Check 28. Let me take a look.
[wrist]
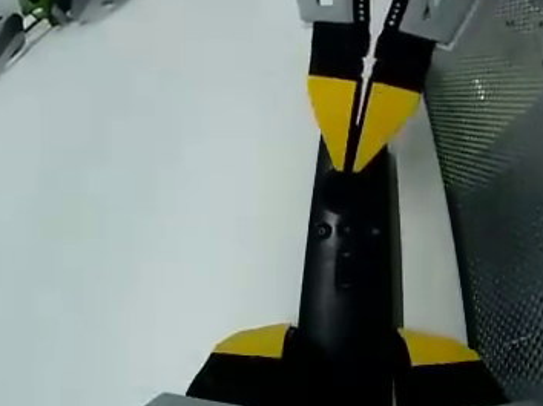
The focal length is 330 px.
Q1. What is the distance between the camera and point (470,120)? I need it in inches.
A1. ~5.9 inches

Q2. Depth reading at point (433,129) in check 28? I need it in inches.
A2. ~7.2 inches

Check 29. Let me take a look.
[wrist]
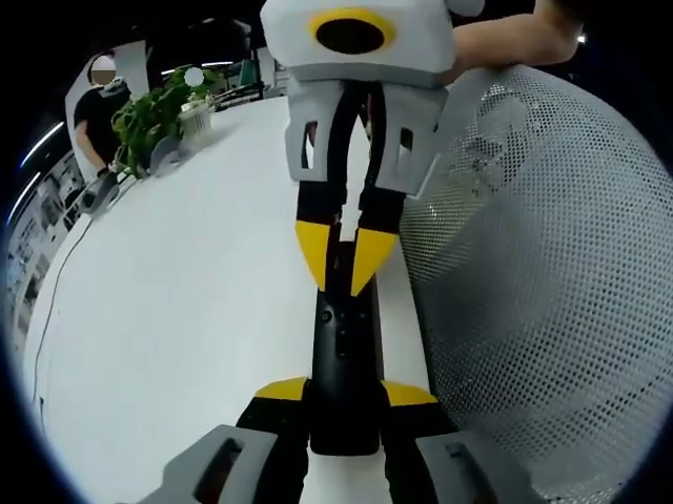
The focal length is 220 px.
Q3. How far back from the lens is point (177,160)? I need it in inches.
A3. ~15.0 inches

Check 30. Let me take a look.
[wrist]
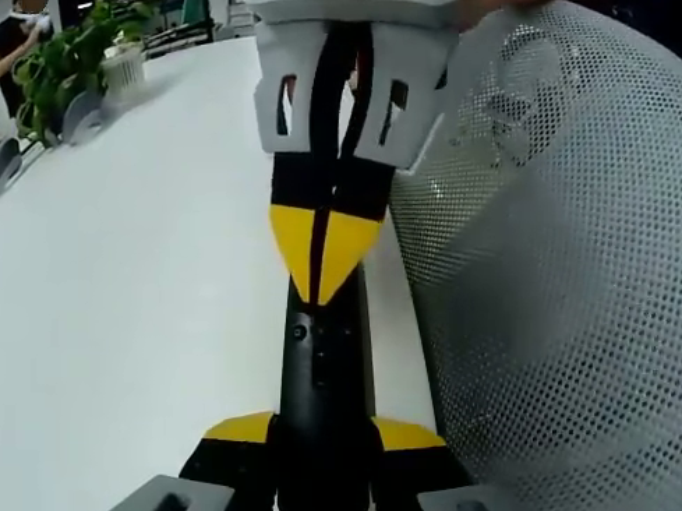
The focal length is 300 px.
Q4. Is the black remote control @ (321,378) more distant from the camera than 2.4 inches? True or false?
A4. True

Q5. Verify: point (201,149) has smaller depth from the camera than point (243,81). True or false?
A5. True

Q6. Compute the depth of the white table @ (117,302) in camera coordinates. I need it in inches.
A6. ~6.0 inches

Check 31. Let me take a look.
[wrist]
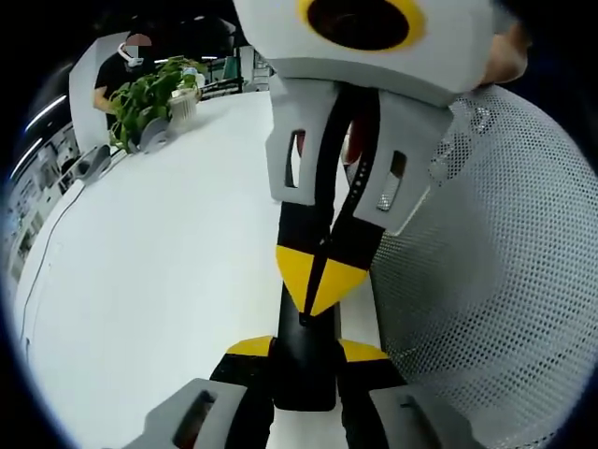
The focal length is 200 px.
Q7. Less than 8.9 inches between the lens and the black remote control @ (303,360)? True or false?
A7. True

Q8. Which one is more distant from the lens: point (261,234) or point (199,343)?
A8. Point (261,234)

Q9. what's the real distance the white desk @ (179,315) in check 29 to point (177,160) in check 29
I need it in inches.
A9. ~19.4 inches

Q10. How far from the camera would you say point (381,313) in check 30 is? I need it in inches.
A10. ~6.3 inches

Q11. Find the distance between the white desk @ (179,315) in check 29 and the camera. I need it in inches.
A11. ~5.8 inches

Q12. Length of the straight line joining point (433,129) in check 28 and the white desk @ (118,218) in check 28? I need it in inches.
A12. ~8.1 inches

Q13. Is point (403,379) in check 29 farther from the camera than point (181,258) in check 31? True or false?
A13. False

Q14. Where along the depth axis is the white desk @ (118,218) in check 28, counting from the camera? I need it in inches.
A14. ~7.2 inches

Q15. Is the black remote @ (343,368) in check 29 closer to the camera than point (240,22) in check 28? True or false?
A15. True

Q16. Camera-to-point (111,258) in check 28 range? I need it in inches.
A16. ~6.7 inches

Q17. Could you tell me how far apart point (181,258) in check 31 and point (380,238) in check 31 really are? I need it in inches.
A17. ~6.9 inches

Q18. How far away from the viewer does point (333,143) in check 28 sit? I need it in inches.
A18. ~5.4 inches

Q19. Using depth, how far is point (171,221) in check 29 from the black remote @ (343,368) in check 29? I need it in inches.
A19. ~11.7 inches

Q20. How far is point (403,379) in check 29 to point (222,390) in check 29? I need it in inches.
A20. ~4.7 inches

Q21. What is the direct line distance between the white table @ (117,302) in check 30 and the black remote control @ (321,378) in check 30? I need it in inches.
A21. ~5.7 inches

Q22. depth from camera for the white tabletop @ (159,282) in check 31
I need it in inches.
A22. ~5.6 inches

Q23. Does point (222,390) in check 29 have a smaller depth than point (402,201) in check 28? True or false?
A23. True

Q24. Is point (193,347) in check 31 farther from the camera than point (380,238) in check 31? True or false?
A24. True

